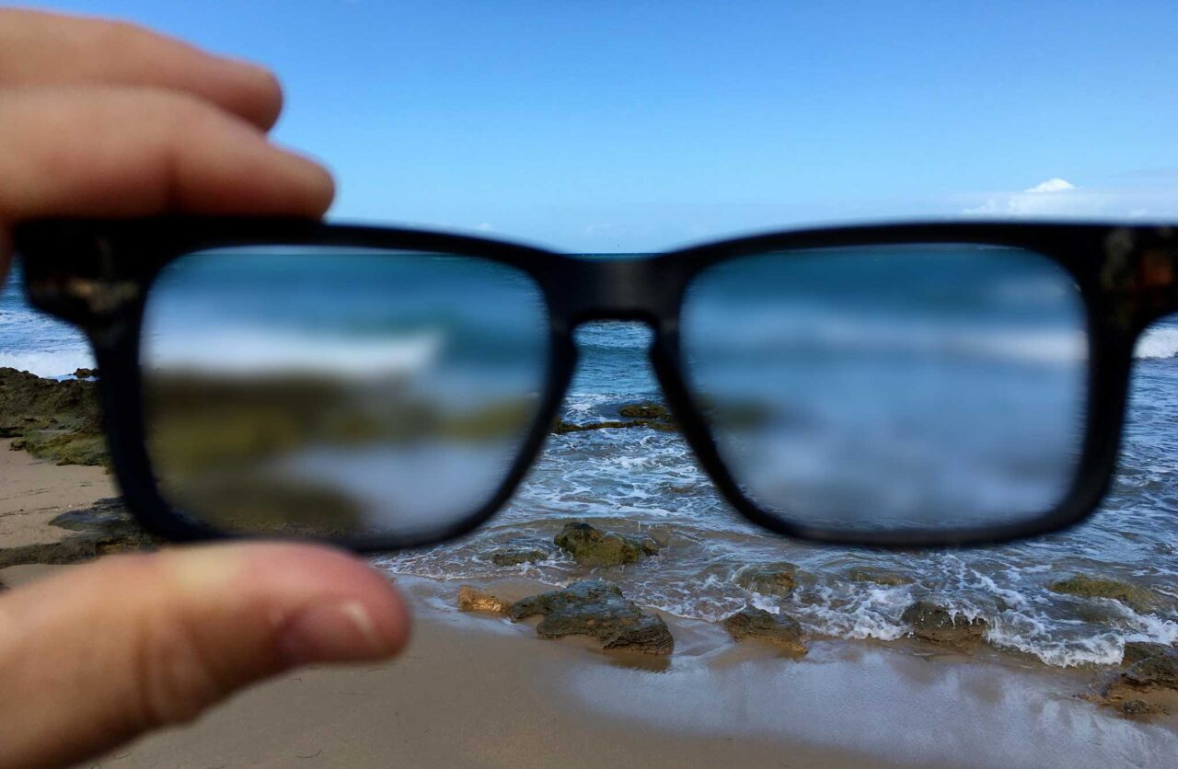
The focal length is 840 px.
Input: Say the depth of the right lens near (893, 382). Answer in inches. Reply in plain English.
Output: Maybe 4.8 inches.
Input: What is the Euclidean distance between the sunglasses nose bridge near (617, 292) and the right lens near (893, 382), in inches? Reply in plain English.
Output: Estimated: 1.8 inches.
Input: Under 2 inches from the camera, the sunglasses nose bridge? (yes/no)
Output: No
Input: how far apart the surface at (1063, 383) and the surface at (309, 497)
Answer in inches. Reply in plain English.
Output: I get 3.8 inches.
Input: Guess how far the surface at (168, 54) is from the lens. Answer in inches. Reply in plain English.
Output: Estimated at 3.6 inches.
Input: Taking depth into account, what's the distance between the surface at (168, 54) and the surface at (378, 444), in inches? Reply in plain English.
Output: Just about 2.0 inches.
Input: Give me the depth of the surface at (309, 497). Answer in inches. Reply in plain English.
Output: Approximately 3.9 inches.
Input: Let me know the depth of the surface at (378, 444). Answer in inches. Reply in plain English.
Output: Around 4.1 inches.
